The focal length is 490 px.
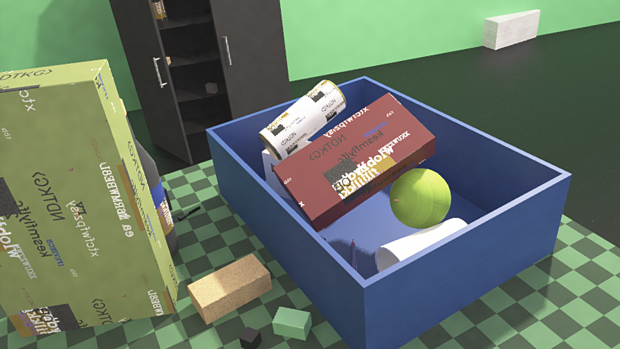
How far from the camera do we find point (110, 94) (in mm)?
481

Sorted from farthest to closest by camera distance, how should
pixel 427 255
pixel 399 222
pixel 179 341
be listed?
pixel 399 222, pixel 179 341, pixel 427 255

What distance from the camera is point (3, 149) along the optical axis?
0.464 metres

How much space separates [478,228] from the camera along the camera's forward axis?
1.695ft

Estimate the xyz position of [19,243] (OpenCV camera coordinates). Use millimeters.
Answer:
(-308, 73, 523)

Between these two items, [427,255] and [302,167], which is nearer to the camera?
[427,255]

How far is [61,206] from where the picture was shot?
50.5 cm

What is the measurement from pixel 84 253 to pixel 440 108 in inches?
101.01

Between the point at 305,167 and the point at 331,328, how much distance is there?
19.6 centimetres

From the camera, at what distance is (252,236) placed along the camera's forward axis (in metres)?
0.718

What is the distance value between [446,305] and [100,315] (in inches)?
16.01

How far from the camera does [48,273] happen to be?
1.802 ft

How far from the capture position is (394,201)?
622mm

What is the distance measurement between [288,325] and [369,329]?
0.103m

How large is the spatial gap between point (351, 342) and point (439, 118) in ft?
1.175

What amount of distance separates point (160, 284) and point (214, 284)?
0.207ft

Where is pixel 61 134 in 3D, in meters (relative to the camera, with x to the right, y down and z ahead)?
(-0.233, -0.037, 0.464)

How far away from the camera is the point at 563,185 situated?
0.576m

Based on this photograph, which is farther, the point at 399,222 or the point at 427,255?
the point at 399,222

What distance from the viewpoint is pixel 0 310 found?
0.638m

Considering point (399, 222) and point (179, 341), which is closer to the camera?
point (179, 341)

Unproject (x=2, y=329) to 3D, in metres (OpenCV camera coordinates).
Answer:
(-0.380, 0.192, 0.610)

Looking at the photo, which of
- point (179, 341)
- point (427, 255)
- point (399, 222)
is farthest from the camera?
point (399, 222)
